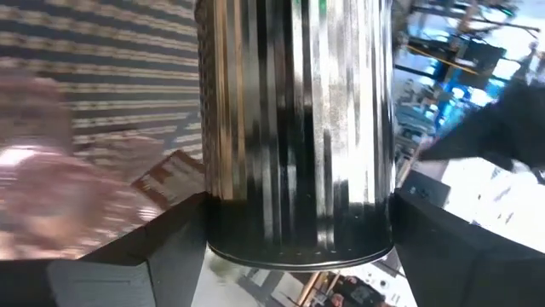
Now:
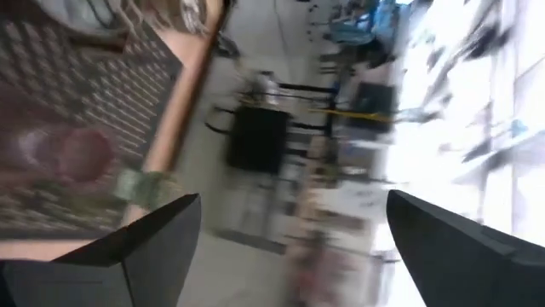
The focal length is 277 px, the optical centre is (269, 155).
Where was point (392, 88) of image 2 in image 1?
[449, 188]
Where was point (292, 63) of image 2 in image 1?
hidden
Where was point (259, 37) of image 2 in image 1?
hidden
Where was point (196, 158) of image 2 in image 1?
hidden
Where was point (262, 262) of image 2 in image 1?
out of view
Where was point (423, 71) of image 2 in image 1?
[485, 179]
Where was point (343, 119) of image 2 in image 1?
hidden
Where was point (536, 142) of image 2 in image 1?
out of view
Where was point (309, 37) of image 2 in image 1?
hidden
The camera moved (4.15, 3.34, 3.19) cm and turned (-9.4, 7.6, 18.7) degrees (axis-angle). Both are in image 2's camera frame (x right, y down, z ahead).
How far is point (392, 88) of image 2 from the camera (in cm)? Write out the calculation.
Match in image 1: (449, 188)
Lens distortion: small
Corrected for the turn = (449, 188) rotated by (9.4, -7.6, -18.7) degrees = (396, 92)
Disparity in x = 396 - 392 = 4 px, too small to triangulate
Depth ≈ 303.4 cm
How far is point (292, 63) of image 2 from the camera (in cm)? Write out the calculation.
Match in image 1: hidden, so can't triangulate
Depth ≈ 362.2 cm
